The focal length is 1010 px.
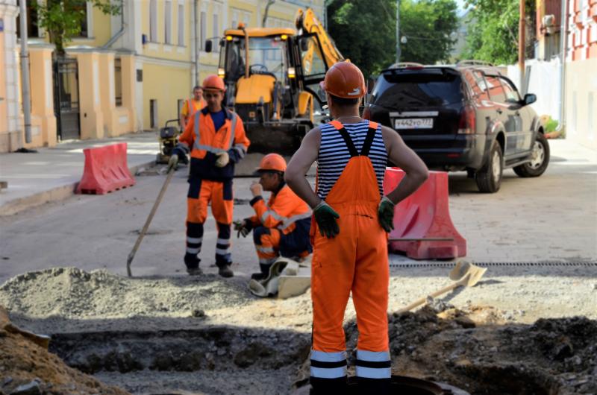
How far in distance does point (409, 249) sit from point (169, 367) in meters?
3.85

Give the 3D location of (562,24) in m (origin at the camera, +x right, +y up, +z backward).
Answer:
(9.03, 5.91, -34.41)

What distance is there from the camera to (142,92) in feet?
129

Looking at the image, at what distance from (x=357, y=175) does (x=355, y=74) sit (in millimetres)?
501

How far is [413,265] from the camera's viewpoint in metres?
9.57

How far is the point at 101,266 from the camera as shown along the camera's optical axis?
9.96 m

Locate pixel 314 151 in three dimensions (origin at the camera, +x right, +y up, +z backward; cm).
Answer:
(8, 22, -478)

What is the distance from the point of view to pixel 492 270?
917cm

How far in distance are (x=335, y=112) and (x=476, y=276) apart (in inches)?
152

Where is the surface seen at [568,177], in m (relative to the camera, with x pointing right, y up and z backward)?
(4.95, 0.36, -18.44)

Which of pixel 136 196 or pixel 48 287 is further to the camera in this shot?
pixel 136 196

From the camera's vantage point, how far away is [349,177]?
475 cm

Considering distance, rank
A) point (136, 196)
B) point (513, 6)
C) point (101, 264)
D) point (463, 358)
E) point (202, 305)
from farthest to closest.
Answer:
point (513, 6) → point (136, 196) → point (101, 264) → point (202, 305) → point (463, 358)

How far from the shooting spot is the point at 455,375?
589 cm

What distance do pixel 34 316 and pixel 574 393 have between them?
4.15m

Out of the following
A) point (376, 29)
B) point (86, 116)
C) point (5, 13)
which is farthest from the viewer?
point (376, 29)

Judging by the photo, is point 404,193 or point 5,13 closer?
point 404,193

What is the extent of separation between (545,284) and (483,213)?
5270 millimetres

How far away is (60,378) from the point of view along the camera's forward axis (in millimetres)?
5195

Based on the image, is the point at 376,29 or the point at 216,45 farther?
the point at 376,29

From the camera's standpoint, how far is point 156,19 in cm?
4325

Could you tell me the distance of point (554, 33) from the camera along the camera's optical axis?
41.3 metres

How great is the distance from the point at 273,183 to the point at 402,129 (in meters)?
7.10
